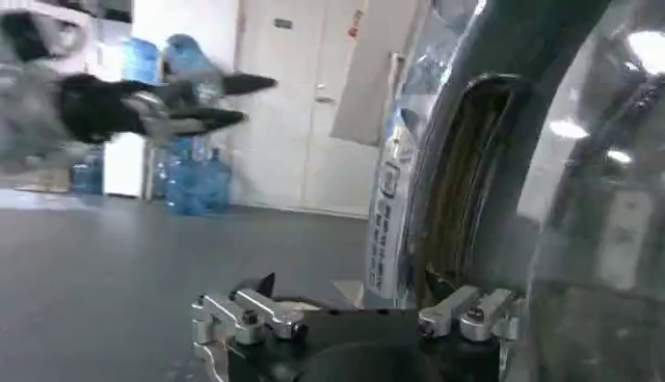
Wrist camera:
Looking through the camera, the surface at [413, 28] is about 142.8 centimeters away.
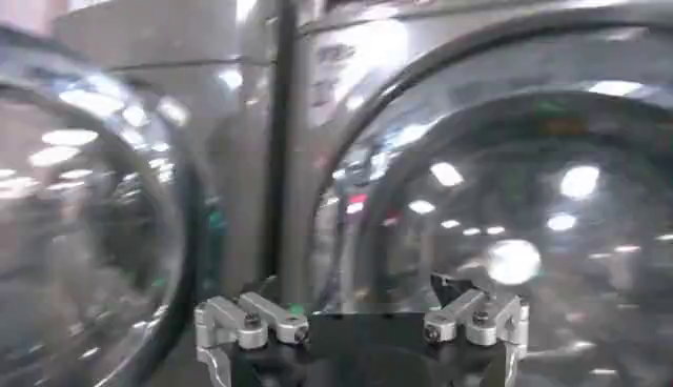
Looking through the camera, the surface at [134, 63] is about 67.0 centimeters away.
